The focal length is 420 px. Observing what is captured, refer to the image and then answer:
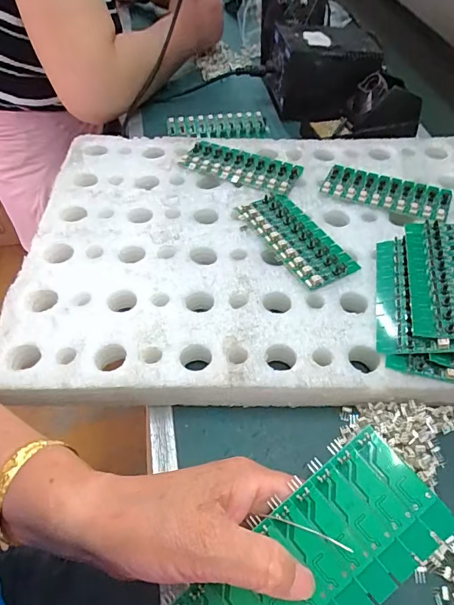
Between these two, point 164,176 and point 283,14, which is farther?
point 283,14

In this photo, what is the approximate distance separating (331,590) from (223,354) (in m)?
0.193

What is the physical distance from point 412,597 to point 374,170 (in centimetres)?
44.2

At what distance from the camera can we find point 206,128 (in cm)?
64.6

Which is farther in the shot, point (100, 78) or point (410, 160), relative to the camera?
point (100, 78)

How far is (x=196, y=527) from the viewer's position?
0.175 metres

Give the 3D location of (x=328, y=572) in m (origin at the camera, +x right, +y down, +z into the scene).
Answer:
(0.049, 0.131, 0.187)

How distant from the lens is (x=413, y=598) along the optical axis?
9.86 inches

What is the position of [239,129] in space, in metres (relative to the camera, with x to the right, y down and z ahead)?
(0.020, -0.243, 0.644)

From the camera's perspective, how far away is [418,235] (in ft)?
1.326

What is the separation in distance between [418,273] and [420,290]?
0.068 ft

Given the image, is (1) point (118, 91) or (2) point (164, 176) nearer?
(2) point (164, 176)

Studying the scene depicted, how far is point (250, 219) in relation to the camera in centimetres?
45.4

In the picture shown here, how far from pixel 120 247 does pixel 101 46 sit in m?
0.422

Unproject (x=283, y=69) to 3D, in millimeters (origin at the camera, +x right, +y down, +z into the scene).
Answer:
(85, -331, 654)

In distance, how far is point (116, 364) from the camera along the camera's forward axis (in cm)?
34.5

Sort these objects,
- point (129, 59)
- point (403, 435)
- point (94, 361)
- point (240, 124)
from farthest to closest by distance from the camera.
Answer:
point (129, 59) → point (240, 124) → point (94, 361) → point (403, 435)

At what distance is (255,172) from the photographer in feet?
1.681

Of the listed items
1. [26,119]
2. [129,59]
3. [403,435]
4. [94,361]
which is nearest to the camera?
[403,435]

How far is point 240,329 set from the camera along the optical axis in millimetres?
361

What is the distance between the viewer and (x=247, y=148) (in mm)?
552

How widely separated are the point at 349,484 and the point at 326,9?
2.729 ft
